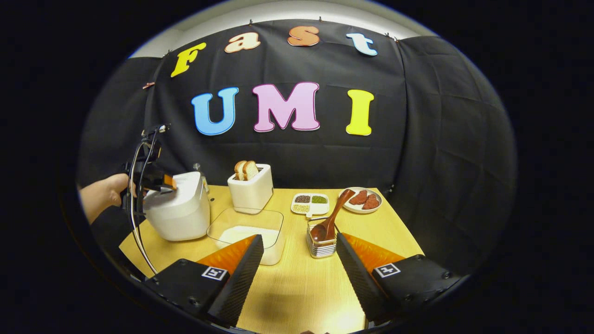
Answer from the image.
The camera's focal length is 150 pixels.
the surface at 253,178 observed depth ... 0.570 m
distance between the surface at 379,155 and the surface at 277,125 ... 0.677 m
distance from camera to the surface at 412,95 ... 0.656 m
